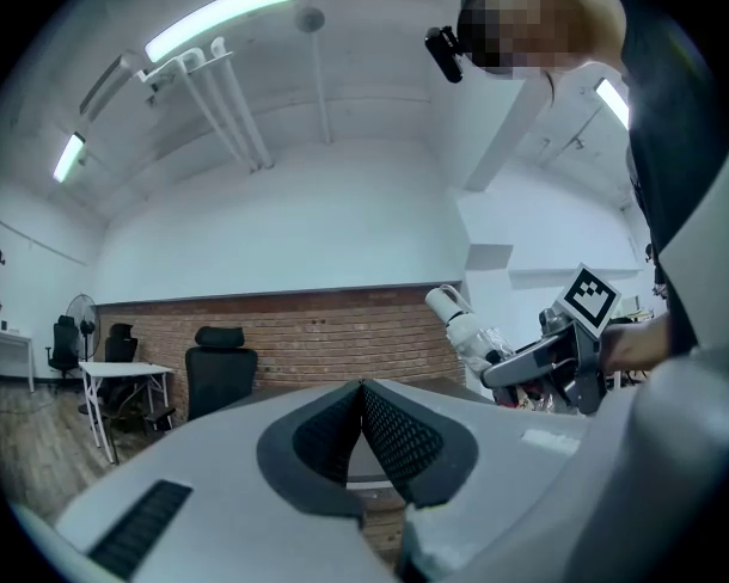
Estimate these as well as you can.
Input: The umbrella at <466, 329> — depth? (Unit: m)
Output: 0.237 m
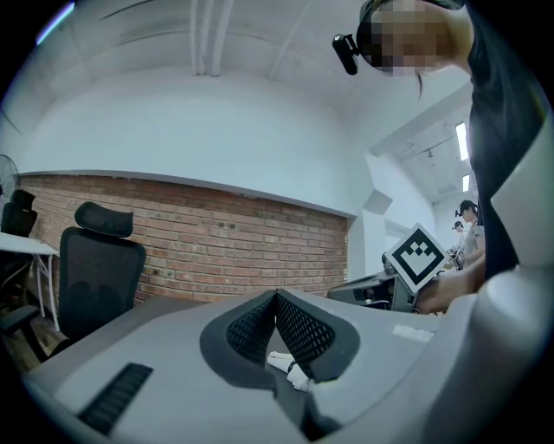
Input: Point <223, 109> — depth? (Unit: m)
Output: 0.866 m
